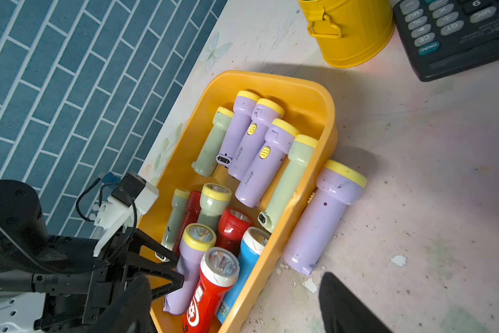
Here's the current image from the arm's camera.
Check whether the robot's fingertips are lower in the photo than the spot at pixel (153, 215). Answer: yes
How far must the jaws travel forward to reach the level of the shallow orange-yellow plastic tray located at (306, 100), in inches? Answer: 8.9 inches
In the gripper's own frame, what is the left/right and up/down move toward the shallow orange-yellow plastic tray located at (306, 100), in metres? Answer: right by 0.100 metres, up by 0.025 metres
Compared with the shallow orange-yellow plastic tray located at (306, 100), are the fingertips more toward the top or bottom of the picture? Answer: bottom
